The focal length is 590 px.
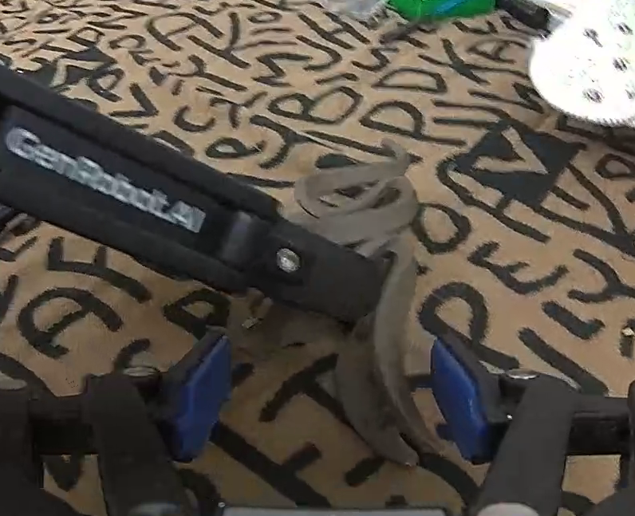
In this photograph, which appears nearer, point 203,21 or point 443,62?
point 443,62

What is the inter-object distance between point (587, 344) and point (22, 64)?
1.218 ft

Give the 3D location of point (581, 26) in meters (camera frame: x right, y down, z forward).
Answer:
(0.132, -0.114, 0.261)

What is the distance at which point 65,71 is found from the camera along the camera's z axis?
339 mm

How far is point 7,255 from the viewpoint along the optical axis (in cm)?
22.0

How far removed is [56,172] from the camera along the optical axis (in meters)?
0.106

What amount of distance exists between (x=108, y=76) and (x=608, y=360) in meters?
0.305

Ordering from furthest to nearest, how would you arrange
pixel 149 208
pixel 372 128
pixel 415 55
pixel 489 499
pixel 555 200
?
pixel 415 55 > pixel 372 128 > pixel 555 200 > pixel 149 208 > pixel 489 499

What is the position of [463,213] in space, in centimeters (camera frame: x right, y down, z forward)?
(5.8, -1.7, 23.1)

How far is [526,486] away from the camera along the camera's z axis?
0.065 metres

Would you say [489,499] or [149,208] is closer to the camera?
[489,499]

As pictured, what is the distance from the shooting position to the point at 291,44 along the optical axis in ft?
1.135

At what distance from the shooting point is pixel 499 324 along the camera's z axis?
7.54 inches

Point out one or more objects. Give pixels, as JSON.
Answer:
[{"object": "strap", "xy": [382, 371]}]

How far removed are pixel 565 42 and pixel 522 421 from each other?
9.19 inches

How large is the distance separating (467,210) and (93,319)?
0.148 metres

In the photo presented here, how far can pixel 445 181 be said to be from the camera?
24.7 cm

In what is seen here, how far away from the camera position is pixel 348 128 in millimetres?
279
